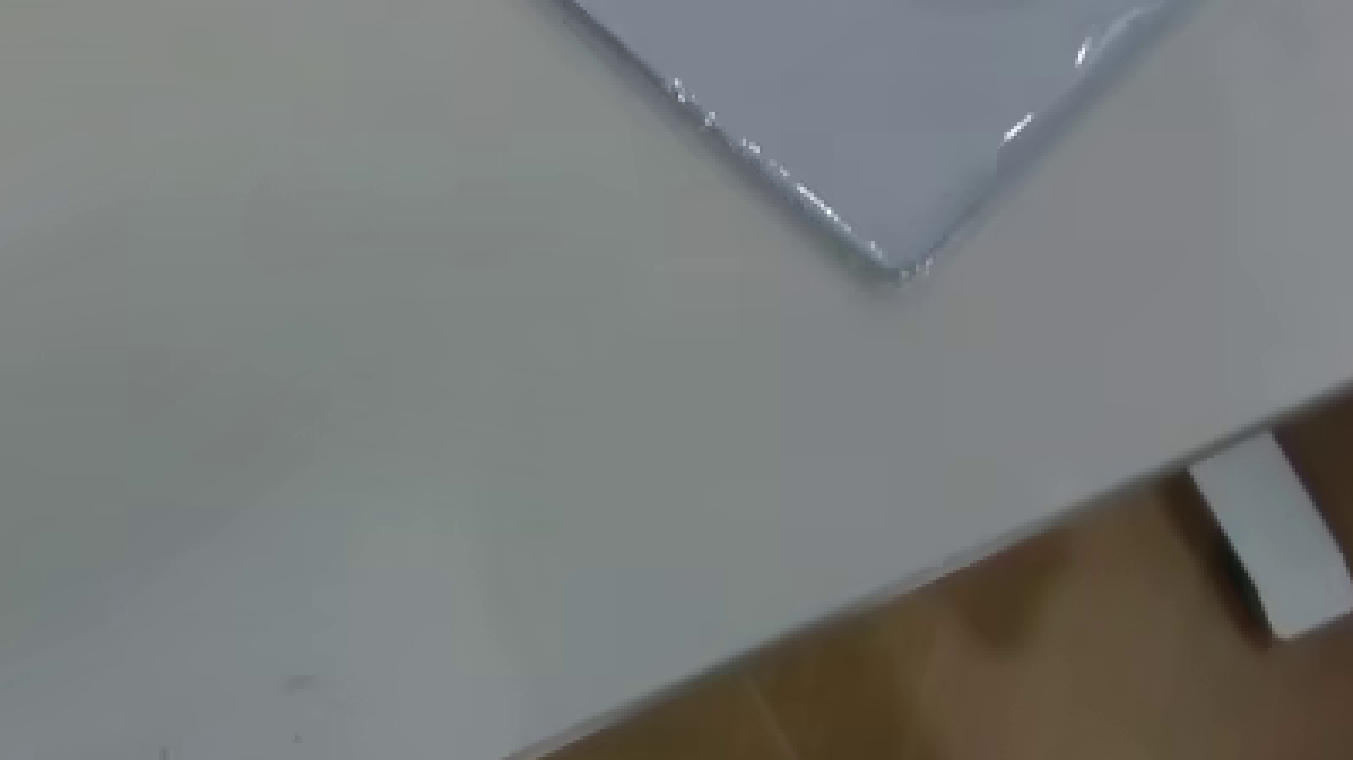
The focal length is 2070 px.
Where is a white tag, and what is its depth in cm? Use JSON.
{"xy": [1276, 537], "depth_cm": 140.3}
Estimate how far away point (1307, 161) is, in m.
0.53
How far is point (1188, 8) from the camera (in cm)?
53.7
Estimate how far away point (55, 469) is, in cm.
48.7
